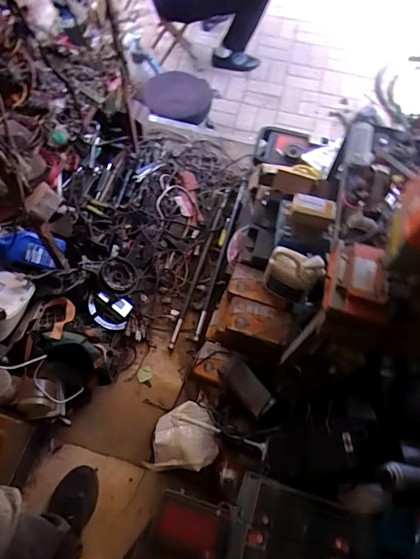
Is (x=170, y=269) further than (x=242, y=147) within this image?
No

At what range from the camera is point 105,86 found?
3.722ft

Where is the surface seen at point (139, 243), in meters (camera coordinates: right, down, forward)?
(-0.231, -0.119, 1.377)

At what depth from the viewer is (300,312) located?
115.3 centimetres

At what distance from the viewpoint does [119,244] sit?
134.4 centimetres

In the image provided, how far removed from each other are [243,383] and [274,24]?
5.229 feet

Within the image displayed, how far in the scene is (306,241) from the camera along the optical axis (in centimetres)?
111.9

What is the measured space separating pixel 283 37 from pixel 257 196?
3.545ft

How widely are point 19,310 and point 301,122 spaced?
56.86 inches

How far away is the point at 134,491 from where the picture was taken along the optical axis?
3.719 ft

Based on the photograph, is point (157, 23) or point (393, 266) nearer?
point (393, 266)

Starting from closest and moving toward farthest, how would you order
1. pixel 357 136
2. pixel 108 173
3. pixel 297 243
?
pixel 357 136, pixel 297 243, pixel 108 173

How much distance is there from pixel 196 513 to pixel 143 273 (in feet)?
2.349

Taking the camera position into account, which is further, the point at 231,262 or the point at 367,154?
the point at 231,262

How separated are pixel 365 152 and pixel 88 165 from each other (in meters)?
0.867

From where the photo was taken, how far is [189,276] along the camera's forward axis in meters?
1.379

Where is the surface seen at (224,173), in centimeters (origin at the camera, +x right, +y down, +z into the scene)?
(5.2, -38.0, 151.1)

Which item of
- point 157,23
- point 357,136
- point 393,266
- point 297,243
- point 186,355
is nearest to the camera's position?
point 393,266

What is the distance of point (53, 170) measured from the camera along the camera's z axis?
95.7 centimetres

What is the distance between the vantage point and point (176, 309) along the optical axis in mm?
1345

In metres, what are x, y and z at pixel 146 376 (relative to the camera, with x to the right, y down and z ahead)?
(-0.191, 0.291, 1.262)

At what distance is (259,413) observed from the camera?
1041 mm

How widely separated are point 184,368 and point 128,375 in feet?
0.558
